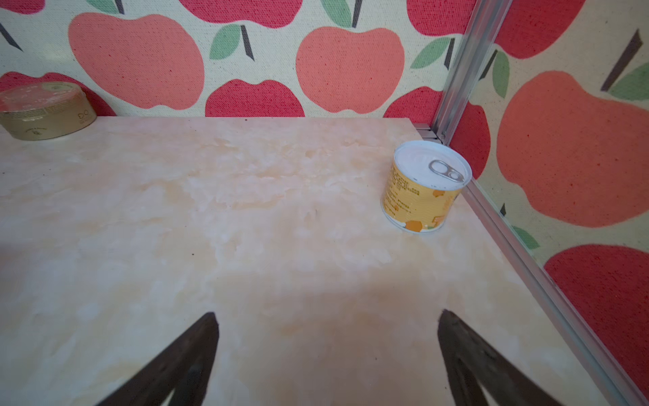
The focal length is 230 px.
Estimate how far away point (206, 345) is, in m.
0.09
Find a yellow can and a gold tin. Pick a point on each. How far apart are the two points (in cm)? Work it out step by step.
Yellow can: at (431, 172), depth: about 22.4 cm
Gold tin: at (59, 105), depth: about 31.7 cm
Offset across the image: about 48.6 cm
Depth offset = 31.7 - 22.4 = 9.3 cm
Distance = sqrt(offset across the image^2 + depth offset^2) = sqrt(48.6^2 + 9.3^2) = 49.5 cm
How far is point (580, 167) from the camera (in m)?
0.25
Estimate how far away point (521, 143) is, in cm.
31.6
